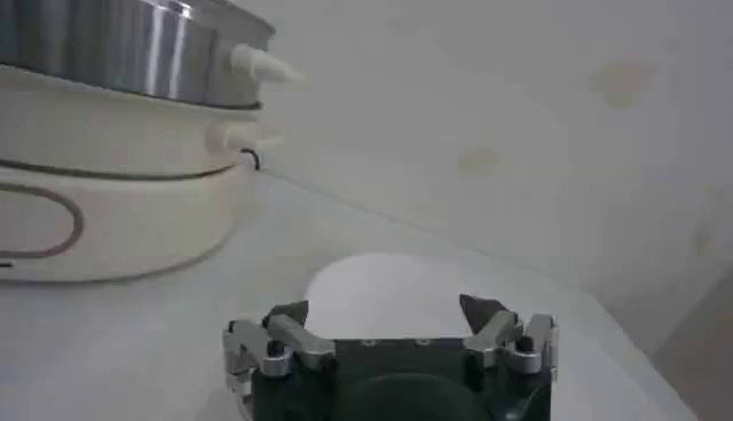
**Question:** Compute the depth of the plate seen at x=389, y=292 in camera coordinates. Give it in mm. No need to be exact. Number only.
**Answer:** 395

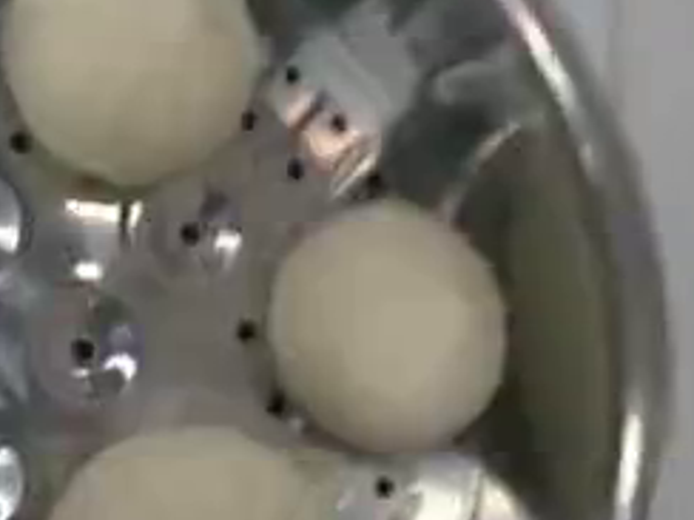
**Question:** Compute the depth of the surface at x=149, y=288 in camera coordinates. Give it in mm. No need to be exact. Number only.
**Answer:** 284

